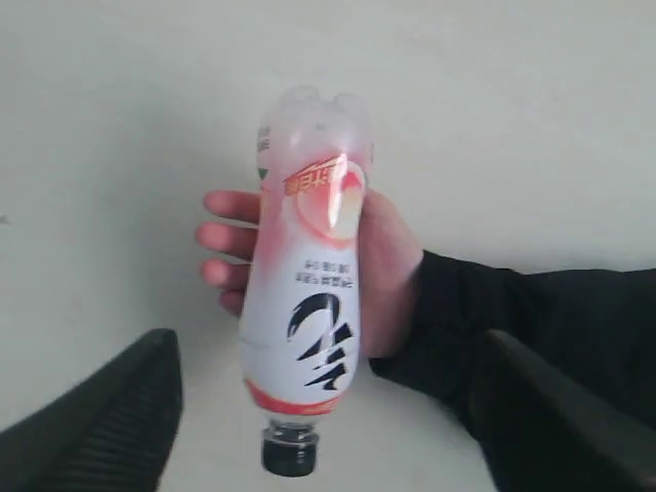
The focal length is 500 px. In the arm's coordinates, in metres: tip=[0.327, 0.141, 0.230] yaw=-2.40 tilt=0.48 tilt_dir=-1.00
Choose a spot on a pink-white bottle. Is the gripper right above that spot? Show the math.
Pink-white bottle: at (299, 327)
Where the gripper would land: (288, 313)
Offset right in the picture ~ -0.004 m
Offset up in the picture ~ 0.003 m
Picture right, in the arm's axes = (cos(yaw), sin(yaw)) = (cos(-2.40), sin(-2.40)) = (-0.737, -0.675)
Picture up, in the arm's axes = (-sin(yaw), cos(yaw)) = (0.675, -0.737)
Move = offset right * picture right + offset up * picture up = -0.004 * (-0.737, -0.675) + 0.003 * (0.675, -0.737) = (0.005, 0.000) m
New position = tip + move = (0.327, 0.141) + (0.005, 0.000) = (0.332, 0.141) m
Distance to move = sqrt(0.005**2 + 0.000**2) = 0.005 m
Lined up (within 0.02 m)? 0.005 < 0.02, so yes
